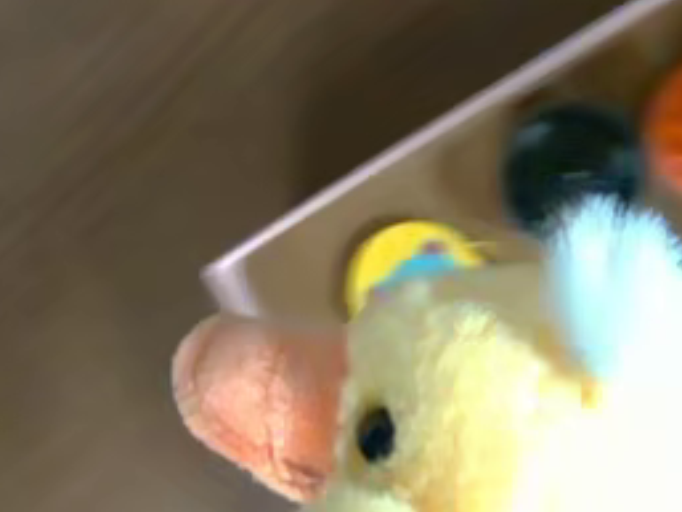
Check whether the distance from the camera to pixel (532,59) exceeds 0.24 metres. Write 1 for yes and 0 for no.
1
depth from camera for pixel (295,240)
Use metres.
about 0.337 metres
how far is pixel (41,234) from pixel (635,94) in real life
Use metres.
about 0.239 metres
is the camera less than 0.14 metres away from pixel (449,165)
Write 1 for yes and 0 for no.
0
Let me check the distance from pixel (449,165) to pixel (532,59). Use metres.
about 0.048 metres
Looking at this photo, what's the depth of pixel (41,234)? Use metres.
about 0.359 metres
